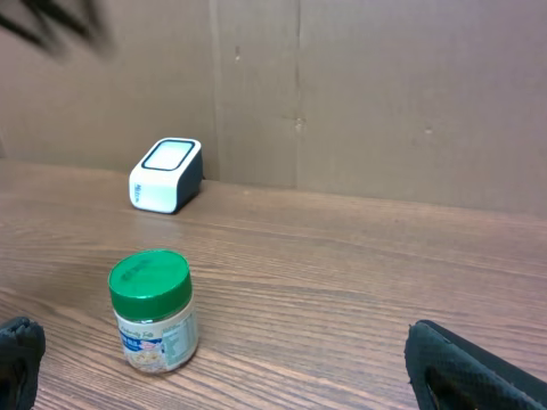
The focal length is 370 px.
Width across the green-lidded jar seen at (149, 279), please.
About 0.060m

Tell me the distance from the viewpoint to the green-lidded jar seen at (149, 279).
About 0.293m

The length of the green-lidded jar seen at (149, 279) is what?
About 0.101m

